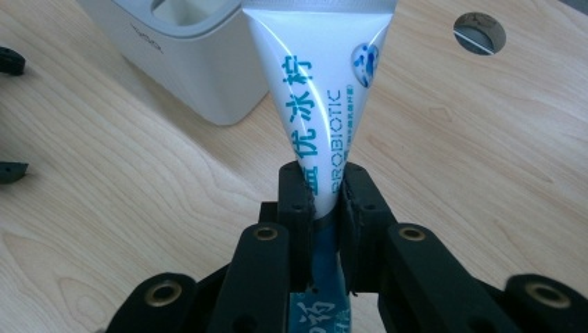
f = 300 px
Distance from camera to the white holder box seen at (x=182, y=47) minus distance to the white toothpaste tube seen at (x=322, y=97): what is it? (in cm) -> The distance from the camera to the white holder box seen at (x=182, y=47) minus the distance to the white toothpaste tube seen at (x=322, y=97) comes out to 7.0 centimeters.
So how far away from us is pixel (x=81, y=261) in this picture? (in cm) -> The depth of pixel (x=81, y=261) is 21.5 centimeters.
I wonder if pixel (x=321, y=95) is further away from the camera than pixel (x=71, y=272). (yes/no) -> No
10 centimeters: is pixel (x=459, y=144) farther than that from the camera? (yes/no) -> Yes
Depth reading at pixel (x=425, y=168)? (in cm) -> The picture puts pixel (x=425, y=168) at a depth of 24.3 centimeters.
